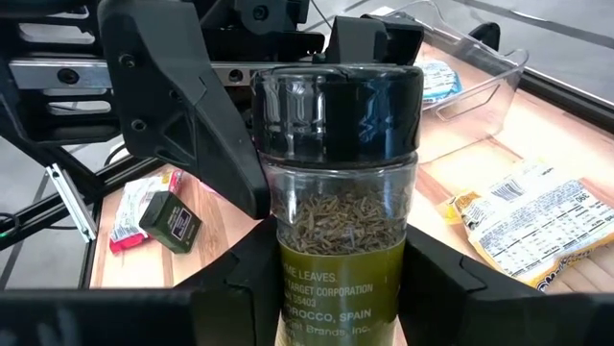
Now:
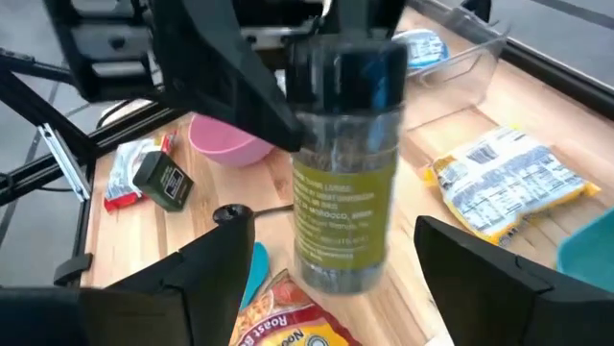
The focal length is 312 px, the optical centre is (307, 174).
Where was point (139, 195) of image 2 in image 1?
[145, 236]
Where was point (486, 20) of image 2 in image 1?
[496, 49]
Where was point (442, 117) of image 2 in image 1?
[459, 149]
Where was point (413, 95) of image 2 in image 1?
[426, 128]
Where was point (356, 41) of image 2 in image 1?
moved
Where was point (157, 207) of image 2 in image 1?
[164, 248]
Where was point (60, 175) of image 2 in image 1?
[68, 214]
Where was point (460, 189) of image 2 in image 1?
[488, 230]
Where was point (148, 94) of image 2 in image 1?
moved
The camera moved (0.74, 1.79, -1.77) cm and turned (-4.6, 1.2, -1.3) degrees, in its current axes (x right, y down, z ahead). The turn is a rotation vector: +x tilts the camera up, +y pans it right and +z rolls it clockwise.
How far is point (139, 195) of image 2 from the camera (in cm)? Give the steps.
In image 1: (145, 236)
Lens distortion: small
Without the rotation = (145, 236) rotated by (4.6, -1.2, 1.3) degrees = (138, 207)
Shift in y = 207 - 195 = 12 px
Pixels from centre = 207 - 174 = 33 px
Depth = (focal length * move down - pixels from centre * move ahead) / shift = (312 * 1.79 - 33 * (-1.77)) / 12 = (558.48 - (-58.41)) / 12 = 616.89 / 12 = 51.4 cm
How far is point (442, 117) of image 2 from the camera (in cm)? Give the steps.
In image 1: (459, 149)
Lens distortion: small
Without the rotation = (459, 149) rotated by (4.6, -1.2, 1.3) degrees = (453, 127)
Shift in x = 453 - 442 = 11 px
Pixels from centre = 453 - 307 = 146 px
Depth = (focal length * move right - pixels from centre * move ahead) / shift = (312 * 0.74 - 146 * (-1.77)) / 11 = (230.88 - (-258.42)) / 11 = 489.3 / 11 = 44.5 cm
